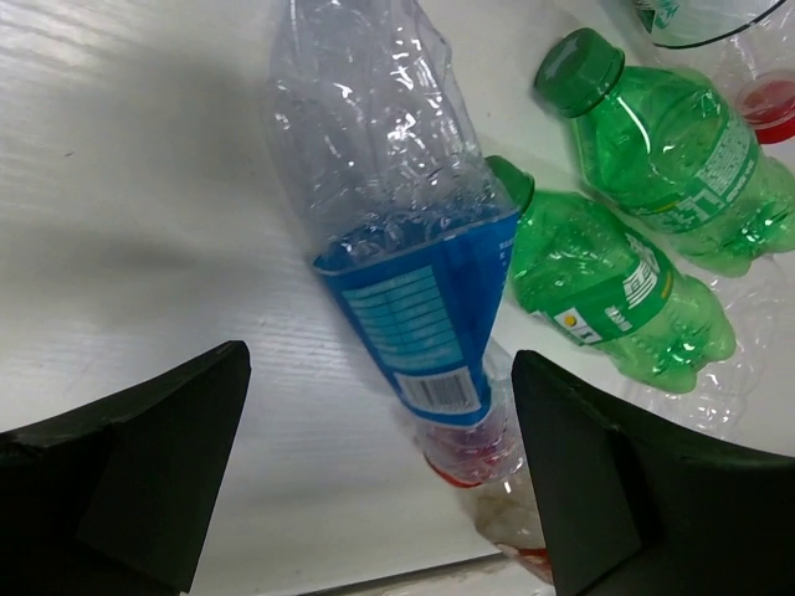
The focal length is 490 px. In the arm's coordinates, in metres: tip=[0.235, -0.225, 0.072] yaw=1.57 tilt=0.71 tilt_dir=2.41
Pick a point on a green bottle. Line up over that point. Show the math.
Green bottle: at (666, 149)
Going straight down, the gripper lands at: (310, 297)
Offset right in the picture ≈ 0.144 m
Offset up in the picture ≈ 0.056 m
Picture right, in the arm's axes = (cos(yaw), sin(yaw)) = (cos(1.57), sin(1.57)) = (0.001, 1.000)
Picture up, in the arm's axes = (-sin(yaw), cos(yaw)) = (-1.000, 0.001)
Move = offset right · picture right + offset up · picture up = 0.144 · (0.001, 1.000) + 0.056 · (-1.000, 0.001) = (-0.056, 0.144) m
New position = tip + move = (0.235, -0.225) + (-0.056, 0.144) = (0.179, -0.081) m
Distance to move = √((-0.056)² + 0.144²) = 0.155 m
Lined up already (within 0.02 m)? 0.155 ≥ 0.02, so no
